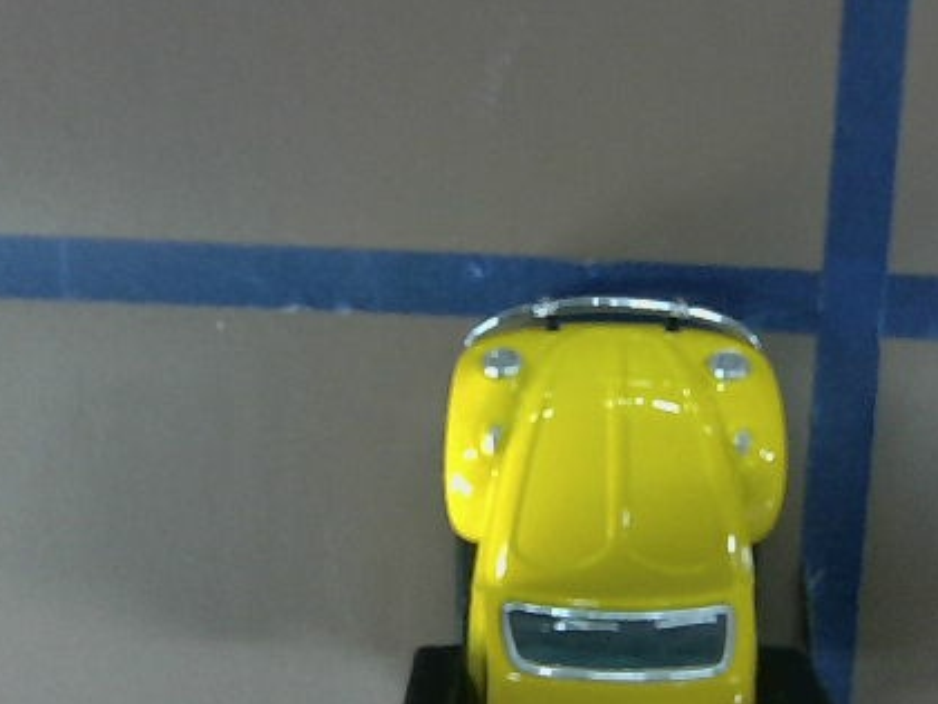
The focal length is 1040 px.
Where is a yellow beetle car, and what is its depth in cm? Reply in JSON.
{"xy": [617, 450], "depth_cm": 13.4}
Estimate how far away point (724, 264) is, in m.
0.16
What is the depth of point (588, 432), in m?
0.13
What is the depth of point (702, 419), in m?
0.14
